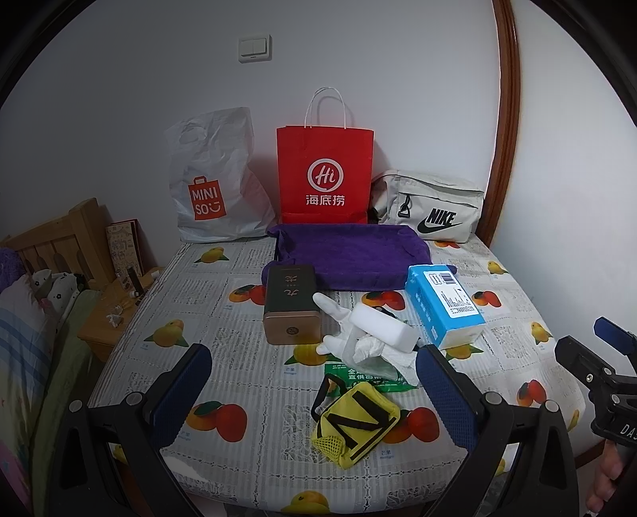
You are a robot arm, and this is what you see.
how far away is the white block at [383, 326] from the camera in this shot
about 27.0 cm
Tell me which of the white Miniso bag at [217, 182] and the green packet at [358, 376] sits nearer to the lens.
the green packet
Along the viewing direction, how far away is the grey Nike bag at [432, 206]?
about 58.1 cm
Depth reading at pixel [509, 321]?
about 38.7 cm
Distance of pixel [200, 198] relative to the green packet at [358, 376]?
about 48.4 cm
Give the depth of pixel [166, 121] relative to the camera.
about 52.5 cm
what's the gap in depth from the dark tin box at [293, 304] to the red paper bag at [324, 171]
about 20.4 cm
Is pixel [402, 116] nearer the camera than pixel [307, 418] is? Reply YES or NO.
NO
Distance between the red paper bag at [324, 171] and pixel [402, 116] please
about 31.3 cm
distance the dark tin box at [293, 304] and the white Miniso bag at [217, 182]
about 32.8 cm
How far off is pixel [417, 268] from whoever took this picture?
about 42.3 cm
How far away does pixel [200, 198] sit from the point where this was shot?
about 49.4 cm
